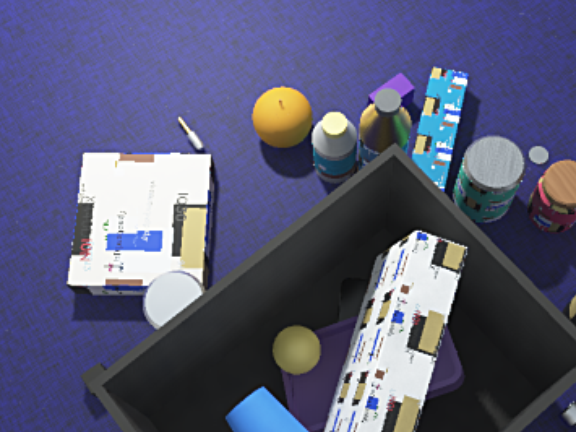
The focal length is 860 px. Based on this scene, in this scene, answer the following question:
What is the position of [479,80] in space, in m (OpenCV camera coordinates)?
(0.263, -0.186, 1.186)

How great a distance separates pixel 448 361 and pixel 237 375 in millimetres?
260

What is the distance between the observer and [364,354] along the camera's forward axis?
34.46 inches

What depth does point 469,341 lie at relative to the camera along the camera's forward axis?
3.448 ft

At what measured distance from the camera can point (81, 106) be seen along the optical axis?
120.8 cm

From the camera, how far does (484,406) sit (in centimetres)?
102.1

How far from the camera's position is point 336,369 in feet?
3.32

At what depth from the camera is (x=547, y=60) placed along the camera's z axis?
119.1 centimetres

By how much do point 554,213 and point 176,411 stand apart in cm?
51.7

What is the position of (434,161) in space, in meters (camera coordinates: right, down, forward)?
(0.187, -0.069, 1.105)

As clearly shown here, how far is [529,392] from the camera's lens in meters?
1.02

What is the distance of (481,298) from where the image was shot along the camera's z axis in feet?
3.21

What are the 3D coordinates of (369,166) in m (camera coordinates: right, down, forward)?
(0.085, -0.052, 0.908)

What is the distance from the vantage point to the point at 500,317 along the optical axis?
0.96 metres
